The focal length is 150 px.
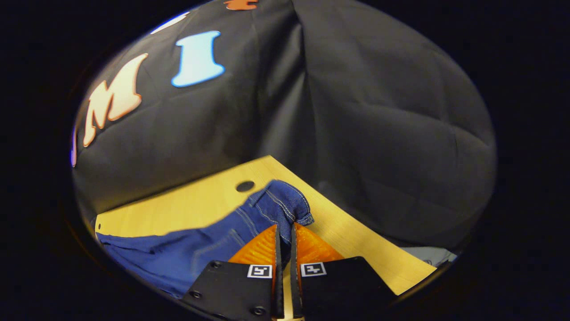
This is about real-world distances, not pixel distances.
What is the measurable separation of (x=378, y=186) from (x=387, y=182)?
4.3cm

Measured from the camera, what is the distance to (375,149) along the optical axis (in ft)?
1.542

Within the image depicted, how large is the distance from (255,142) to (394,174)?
0.565m

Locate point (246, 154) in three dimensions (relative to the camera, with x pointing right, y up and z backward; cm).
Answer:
(-14.6, 4.1, -50.5)

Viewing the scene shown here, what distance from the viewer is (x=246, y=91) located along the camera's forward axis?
400mm

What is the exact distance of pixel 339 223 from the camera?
249 mm

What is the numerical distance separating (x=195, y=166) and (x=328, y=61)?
2.235ft

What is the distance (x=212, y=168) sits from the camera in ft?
1.458

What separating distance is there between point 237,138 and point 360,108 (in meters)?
0.475

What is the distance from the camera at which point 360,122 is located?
47.2cm

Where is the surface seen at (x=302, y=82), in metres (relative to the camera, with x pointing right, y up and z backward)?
(0.072, 0.398, -0.515)

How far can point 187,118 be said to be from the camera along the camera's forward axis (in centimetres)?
32.8

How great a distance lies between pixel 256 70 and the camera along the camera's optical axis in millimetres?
381

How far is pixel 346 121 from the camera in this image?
0.507m

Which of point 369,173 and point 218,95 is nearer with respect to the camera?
point 218,95

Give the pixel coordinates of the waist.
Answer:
[285, 200]
